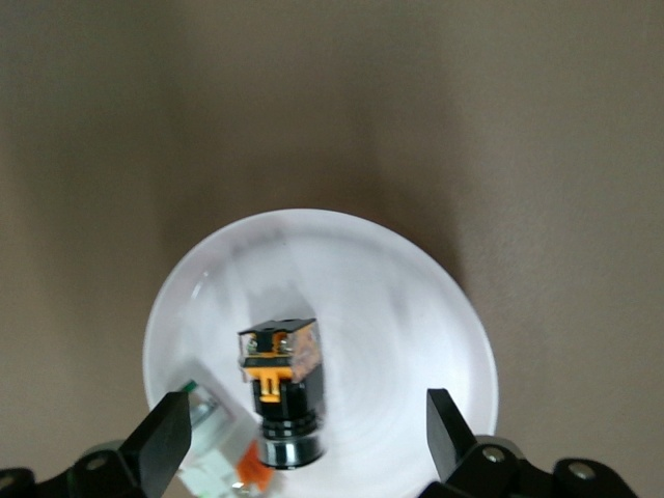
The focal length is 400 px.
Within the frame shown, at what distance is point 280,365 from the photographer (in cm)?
18.6

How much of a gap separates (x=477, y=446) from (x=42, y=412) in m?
0.28

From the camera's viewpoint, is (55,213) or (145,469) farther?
(55,213)

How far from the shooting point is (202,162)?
0.714 ft

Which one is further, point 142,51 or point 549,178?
point 142,51

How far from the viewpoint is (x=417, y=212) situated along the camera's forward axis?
20.1 cm

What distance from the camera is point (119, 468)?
10.1cm

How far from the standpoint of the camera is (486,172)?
0.19m

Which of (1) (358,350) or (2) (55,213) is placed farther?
(2) (55,213)

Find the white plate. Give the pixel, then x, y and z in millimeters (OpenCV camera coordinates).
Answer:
[415, 311], at (41, 31, 203)

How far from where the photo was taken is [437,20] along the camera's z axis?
7.34 inches

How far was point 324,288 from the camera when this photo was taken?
0.21m

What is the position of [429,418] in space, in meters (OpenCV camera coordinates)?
(0.034, 0.061, 0.145)

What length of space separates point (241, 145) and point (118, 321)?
13.1 cm

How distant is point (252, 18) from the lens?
0.661ft

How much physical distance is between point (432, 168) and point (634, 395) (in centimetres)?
14.9

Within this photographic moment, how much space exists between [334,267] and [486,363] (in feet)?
0.28

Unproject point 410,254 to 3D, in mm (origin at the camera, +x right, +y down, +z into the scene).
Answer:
(36, 2, 192)
